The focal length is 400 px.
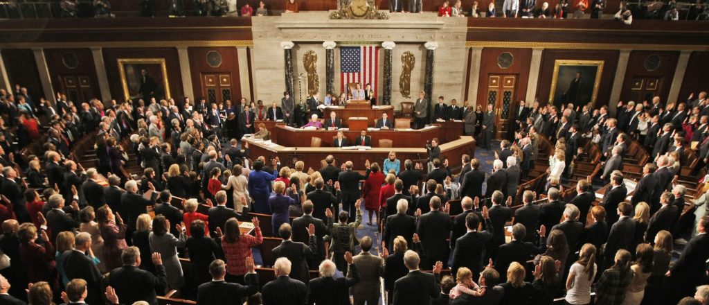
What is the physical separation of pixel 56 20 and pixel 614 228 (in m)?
16.1

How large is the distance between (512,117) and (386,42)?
5.15 metres

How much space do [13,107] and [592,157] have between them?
52.3 feet

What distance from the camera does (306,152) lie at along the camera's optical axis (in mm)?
9867

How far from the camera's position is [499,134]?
1439cm

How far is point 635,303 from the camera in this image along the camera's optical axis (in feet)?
13.5

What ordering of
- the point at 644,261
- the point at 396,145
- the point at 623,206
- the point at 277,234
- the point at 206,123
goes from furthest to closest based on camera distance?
the point at 206,123
the point at 396,145
the point at 277,234
the point at 623,206
the point at 644,261

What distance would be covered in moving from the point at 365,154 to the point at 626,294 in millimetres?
6385

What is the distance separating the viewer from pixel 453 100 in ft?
42.8

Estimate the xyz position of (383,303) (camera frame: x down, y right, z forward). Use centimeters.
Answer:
(203, 39, 543)

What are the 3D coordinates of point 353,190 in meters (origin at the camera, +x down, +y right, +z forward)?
(0.67, -0.02, 7.14)

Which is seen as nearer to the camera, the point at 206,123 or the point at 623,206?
the point at 623,206

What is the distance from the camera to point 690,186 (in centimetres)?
878

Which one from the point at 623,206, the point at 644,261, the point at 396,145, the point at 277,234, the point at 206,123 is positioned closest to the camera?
the point at 644,261

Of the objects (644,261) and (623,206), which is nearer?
(644,261)

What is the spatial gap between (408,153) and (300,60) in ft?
20.7

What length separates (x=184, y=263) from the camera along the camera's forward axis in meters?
4.82

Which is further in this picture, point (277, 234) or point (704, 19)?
point (704, 19)

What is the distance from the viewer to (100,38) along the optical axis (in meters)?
13.6

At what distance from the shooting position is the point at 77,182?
6777 mm

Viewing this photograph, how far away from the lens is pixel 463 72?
14008mm

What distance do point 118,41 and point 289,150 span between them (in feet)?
27.3

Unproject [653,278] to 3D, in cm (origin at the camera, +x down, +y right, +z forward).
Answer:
(137, 325, 440)
